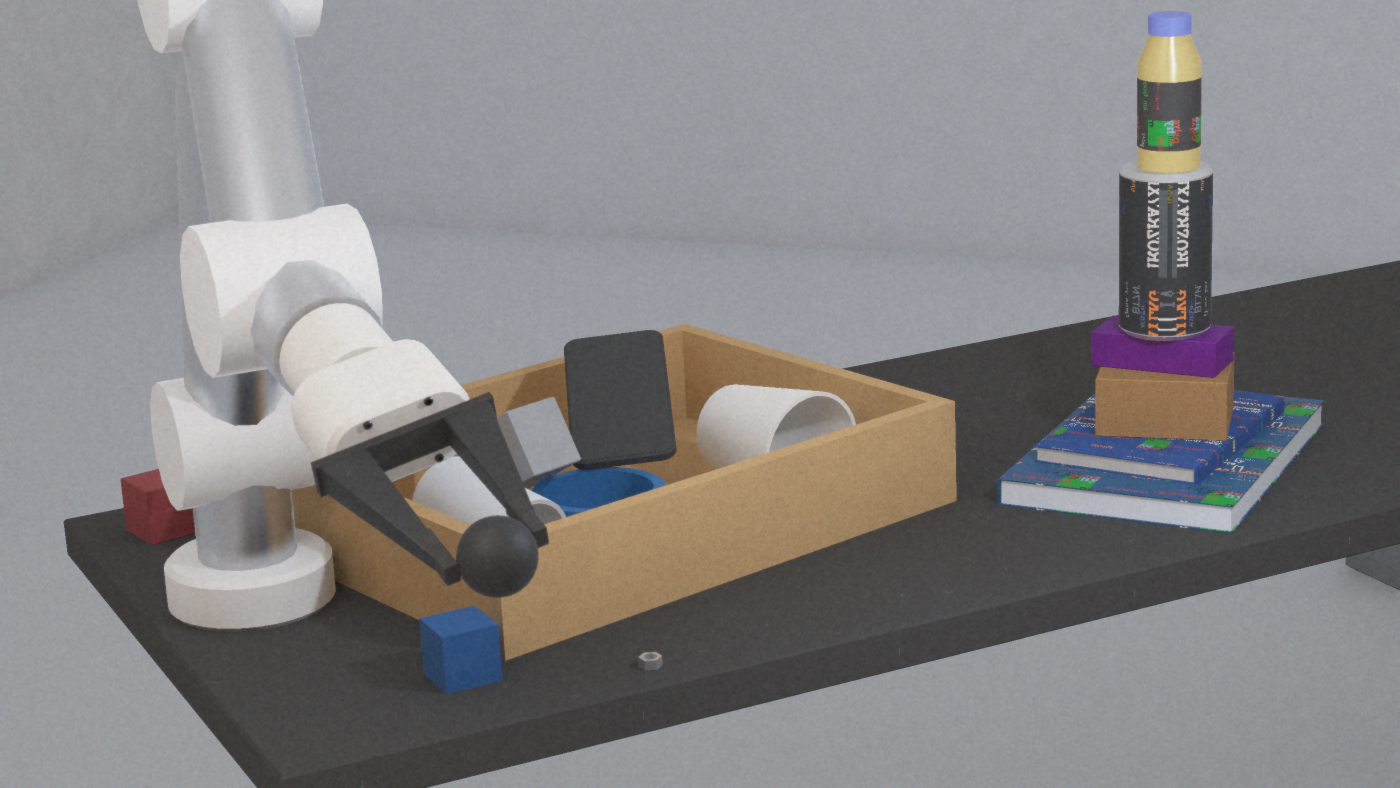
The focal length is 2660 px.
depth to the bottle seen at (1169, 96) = 1.86 m
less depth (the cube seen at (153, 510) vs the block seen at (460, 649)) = the block
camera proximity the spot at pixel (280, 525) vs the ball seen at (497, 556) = the ball seen at (497, 556)
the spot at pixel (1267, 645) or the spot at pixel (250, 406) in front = the spot at pixel (250, 406)
